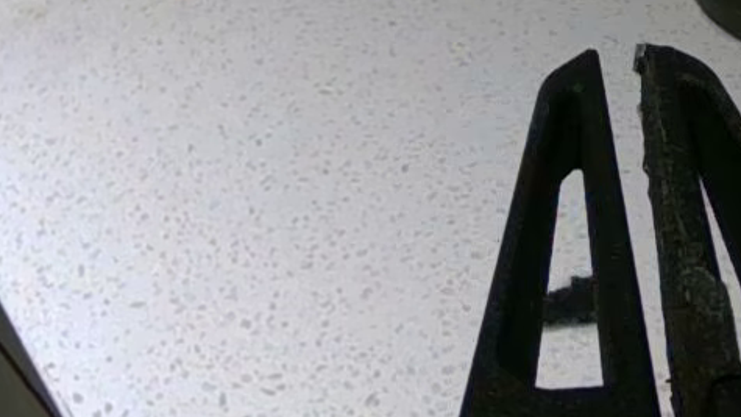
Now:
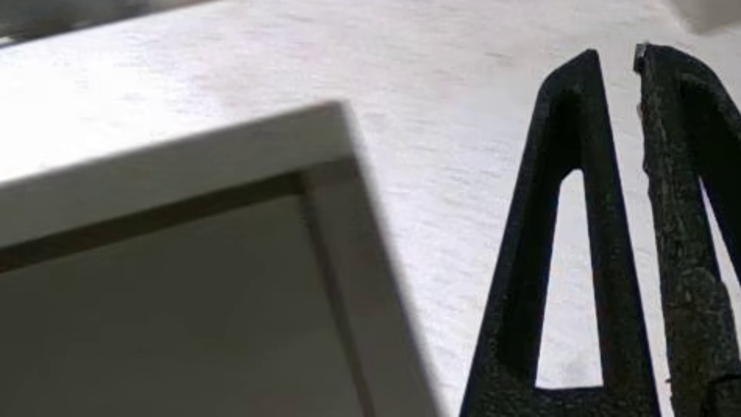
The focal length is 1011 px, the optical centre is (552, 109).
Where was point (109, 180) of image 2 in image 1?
out of view
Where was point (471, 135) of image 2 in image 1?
[8, 79]
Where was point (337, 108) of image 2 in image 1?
out of view
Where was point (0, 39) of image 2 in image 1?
out of view
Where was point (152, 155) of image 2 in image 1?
out of view
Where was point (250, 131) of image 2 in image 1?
out of view
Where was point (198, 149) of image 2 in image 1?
out of view
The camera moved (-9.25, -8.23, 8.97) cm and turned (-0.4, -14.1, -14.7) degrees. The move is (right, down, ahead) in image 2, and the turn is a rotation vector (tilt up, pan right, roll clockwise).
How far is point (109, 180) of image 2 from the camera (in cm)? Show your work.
Same point in image 1: out of view, so can't triangulate
Depth ≈ 46.1 cm
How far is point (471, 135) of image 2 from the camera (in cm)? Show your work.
Same point in image 1: (8, 79)
Lens distortion: small
Corrected for the turn = (8, 79) rotated by (0.4, 14.1, 14.7) degrees = (317, -20)
Disparity in y = -20 − 135 = -155 px
Pixels from centre = -20 − 109 = -129 px
Depth = (focal length × move down − pixels from centre × move ahead) ÷ disparity = (1011 × (-8.23) − (-129) × 8.97) ÷ (-155) = (-8320.53 − (-1157.13)) ÷ (-155) = -7163.4 ÷ (-155) = 46.2 cm
